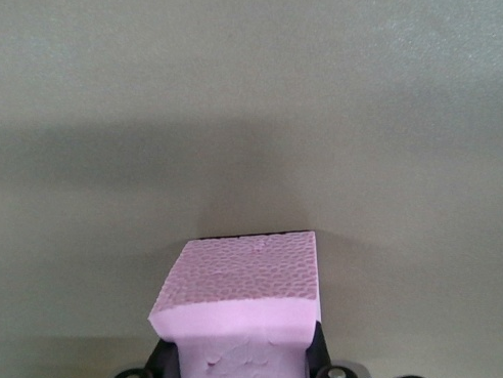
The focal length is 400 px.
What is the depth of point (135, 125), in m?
0.18
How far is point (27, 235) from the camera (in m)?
0.20
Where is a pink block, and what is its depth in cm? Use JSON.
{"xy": [237, 306], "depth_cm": 12.8}
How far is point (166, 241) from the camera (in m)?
0.20
